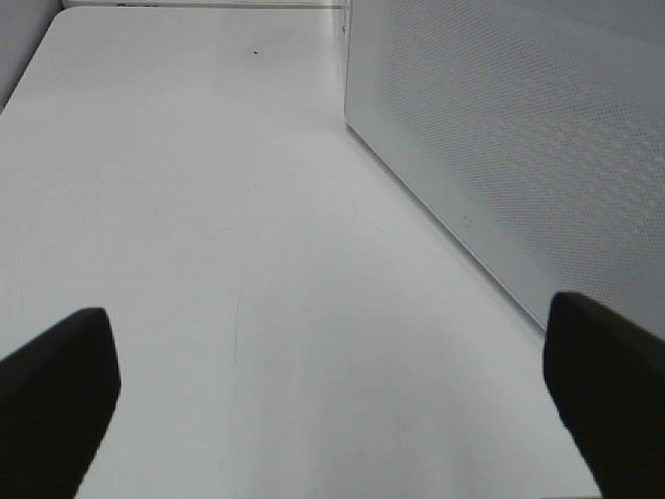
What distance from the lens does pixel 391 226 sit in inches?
18.39

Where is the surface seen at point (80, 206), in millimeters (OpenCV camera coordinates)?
(-215, -37, 475)

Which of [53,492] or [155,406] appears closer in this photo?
[53,492]

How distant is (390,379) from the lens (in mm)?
383

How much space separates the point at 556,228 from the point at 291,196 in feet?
0.744

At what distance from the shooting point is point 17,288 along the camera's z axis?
422mm

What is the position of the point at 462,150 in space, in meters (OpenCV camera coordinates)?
(0.094, -0.072, 0.398)

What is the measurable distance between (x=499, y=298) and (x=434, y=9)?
215 mm

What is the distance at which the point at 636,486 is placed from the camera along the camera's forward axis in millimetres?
95

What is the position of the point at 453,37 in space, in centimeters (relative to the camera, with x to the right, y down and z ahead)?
(7.9, -13.9, 35.9)

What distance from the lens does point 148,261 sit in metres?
0.440

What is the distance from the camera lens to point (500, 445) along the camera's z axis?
1.173ft

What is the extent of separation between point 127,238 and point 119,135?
135 mm

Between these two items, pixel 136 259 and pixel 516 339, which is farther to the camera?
pixel 136 259

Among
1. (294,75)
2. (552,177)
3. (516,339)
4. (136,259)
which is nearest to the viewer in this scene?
(552,177)

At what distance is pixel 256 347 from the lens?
1.295 ft

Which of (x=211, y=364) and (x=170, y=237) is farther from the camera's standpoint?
(x=170, y=237)

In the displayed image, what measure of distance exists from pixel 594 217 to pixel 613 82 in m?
0.079

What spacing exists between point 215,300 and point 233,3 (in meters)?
0.443

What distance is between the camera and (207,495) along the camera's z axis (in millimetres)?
336

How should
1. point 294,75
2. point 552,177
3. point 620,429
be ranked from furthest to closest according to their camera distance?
point 294,75 → point 552,177 → point 620,429

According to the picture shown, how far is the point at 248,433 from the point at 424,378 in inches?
4.77

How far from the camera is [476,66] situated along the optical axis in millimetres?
351
